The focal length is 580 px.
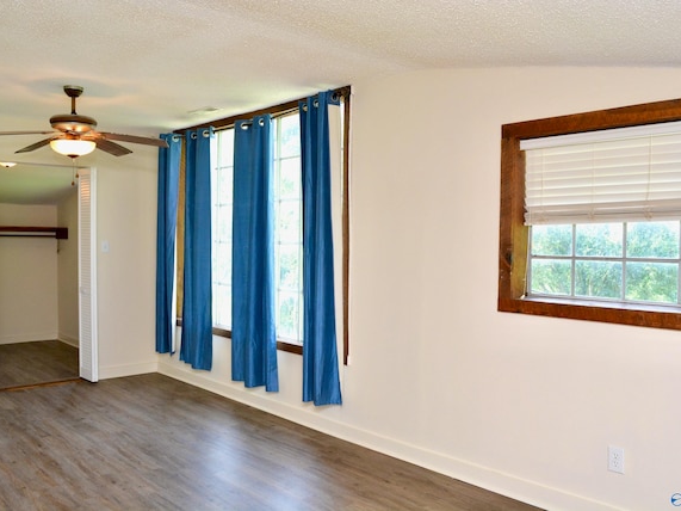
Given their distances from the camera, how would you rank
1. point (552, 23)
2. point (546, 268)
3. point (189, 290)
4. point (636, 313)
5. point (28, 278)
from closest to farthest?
point (552, 23)
point (636, 313)
point (546, 268)
point (189, 290)
point (28, 278)

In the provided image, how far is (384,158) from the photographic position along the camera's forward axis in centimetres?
390

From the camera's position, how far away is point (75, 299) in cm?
775

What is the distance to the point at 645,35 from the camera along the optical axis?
219 centimetres

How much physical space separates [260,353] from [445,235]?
6.69ft

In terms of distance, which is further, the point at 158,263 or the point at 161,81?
the point at 158,263

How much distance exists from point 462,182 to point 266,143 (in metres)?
1.88

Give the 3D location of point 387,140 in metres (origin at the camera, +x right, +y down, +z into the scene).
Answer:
(0.31, -0.78, 3.89)

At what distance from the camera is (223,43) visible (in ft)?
10.3

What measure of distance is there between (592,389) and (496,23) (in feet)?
6.00

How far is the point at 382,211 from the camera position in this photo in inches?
154

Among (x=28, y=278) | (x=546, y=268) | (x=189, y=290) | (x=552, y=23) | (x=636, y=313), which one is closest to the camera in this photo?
(x=552, y=23)

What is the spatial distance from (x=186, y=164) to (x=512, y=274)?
12.2 feet

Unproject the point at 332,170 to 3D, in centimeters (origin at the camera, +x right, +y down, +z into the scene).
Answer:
(-6, -62, 417)

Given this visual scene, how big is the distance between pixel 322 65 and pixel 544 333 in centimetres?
207

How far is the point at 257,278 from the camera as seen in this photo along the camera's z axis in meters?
4.73

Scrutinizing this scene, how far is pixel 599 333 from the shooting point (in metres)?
2.88

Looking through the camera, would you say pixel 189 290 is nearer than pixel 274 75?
No

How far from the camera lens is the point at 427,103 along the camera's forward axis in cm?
364

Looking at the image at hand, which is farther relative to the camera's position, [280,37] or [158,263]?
[158,263]

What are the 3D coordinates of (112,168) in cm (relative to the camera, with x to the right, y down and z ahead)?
(-239, -91, 604)

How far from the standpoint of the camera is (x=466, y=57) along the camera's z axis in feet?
10.1

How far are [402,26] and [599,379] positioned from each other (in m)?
1.96
